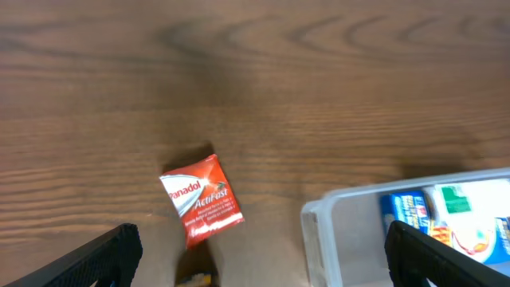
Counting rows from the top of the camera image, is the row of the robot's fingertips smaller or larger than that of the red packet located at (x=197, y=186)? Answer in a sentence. The row number is larger for the robot's fingertips.
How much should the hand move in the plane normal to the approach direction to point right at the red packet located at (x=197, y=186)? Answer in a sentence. The sideways and vertical offset from the gripper's axis to the red packet located at (x=197, y=186) is 6.6 centimetres to the left and 9.8 centimetres down.
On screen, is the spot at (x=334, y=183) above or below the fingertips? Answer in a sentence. In the picture, the spot at (x=334, y=183) is above the fingertips.
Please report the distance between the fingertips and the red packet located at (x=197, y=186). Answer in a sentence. Measured from the fingertips, the red packet located at (x=197, y=186) is 20.6 centimetres away.
